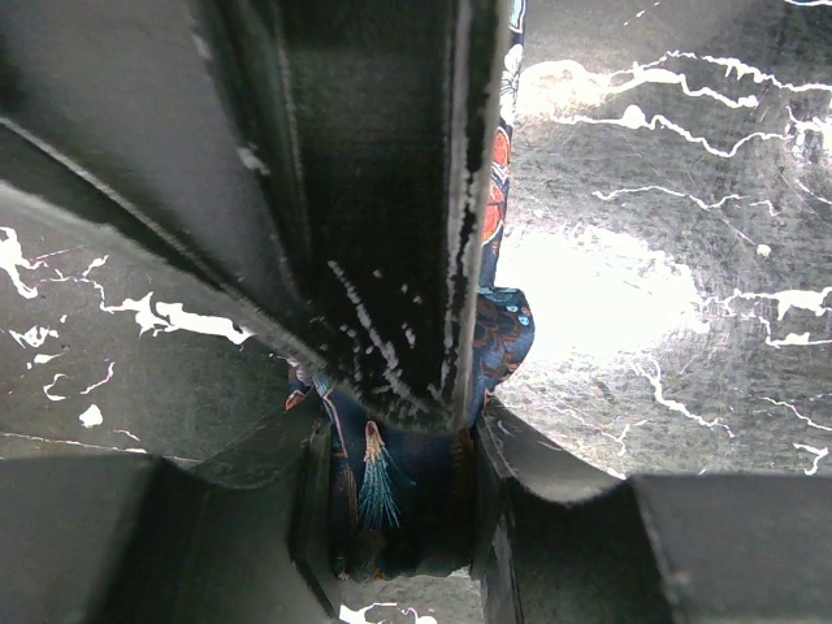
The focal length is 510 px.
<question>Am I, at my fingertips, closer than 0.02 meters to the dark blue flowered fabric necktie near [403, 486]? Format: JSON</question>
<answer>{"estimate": false}</answer>
